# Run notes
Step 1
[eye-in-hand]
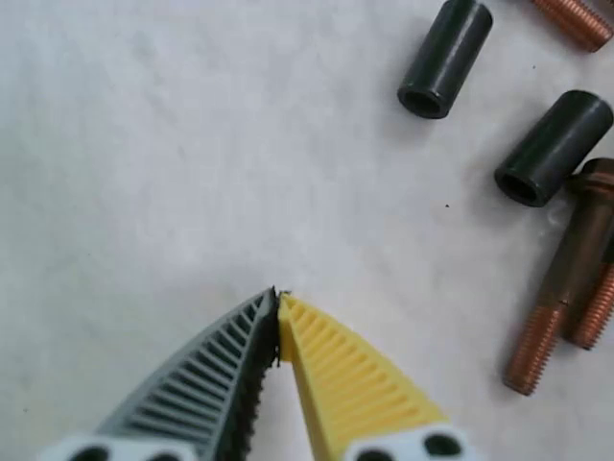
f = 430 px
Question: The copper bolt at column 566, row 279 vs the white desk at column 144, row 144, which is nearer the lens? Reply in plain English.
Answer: the copper bolt

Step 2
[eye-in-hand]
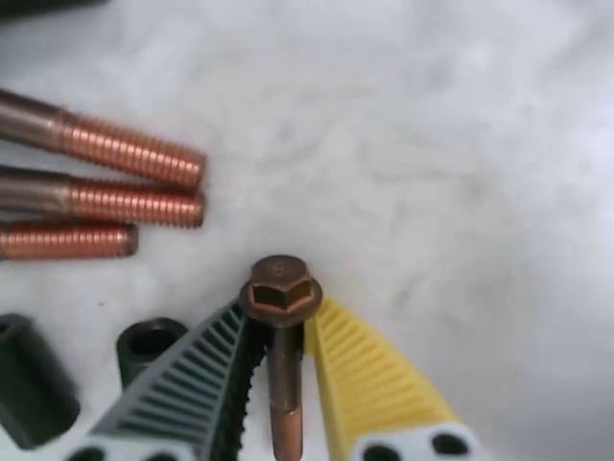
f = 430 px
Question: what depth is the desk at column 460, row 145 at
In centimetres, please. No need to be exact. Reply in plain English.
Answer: Looks like 11 centimeters.

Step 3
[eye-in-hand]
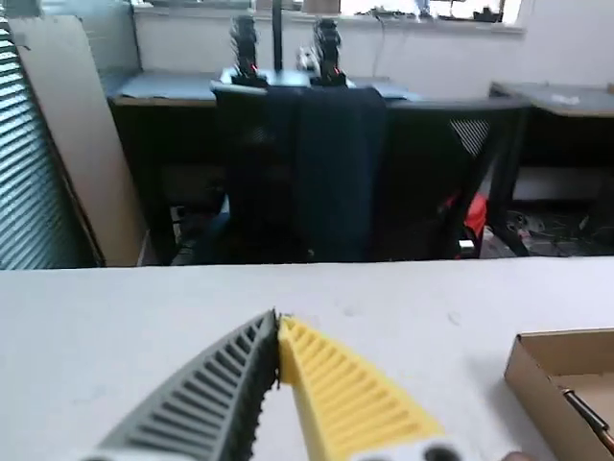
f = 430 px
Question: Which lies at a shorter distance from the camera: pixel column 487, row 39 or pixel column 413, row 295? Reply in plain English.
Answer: It's pixel column 413, row 295.

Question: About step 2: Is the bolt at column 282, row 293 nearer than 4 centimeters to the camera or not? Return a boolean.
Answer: false

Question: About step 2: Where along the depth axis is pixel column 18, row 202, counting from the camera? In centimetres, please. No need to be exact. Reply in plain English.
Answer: Approximately 11 centimeters.

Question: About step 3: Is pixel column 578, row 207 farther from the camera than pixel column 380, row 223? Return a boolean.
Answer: true

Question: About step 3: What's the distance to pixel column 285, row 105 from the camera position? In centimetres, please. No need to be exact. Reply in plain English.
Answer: About 65 centimeters from the camera.

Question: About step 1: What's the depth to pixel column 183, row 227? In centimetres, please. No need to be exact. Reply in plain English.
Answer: Somewhere near 15 centimeters.

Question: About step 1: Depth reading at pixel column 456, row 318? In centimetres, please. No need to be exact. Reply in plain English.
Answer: Around 14 centimeters.

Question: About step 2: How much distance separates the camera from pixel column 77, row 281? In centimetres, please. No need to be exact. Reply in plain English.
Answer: Around 13 centimeters.

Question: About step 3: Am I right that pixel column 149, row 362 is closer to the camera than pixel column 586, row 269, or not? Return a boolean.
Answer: true

